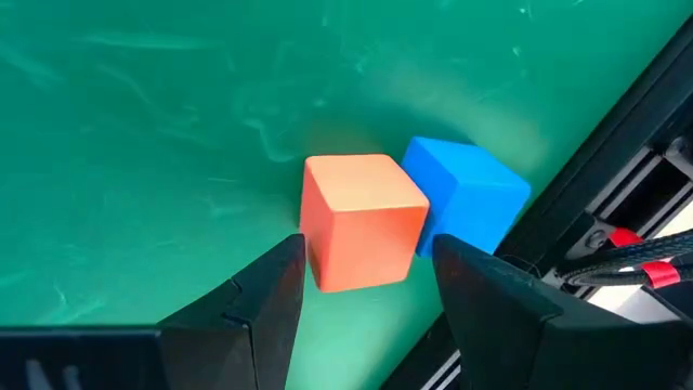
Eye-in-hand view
(1) depth from camera for point column 499, row 276
(Unit: inches)
Solution: ~2.9 inches
(2) I'd like to know the distance between point column 506, row 17 and point column 480, row 150. (Unit: inches)
Solution: ~1.6 inches
(3) Range to point column 682, row 65? (Unit: inches)
Solution: ~4.7 inches
(4) Point column 396, row 316 — depth? (Unit: inches)
Solution: ~6.6 inches
(5) Along the viewing direction, how far away is point column 336, row 142? (Unit: inches)
Solution: ~4.3 inches
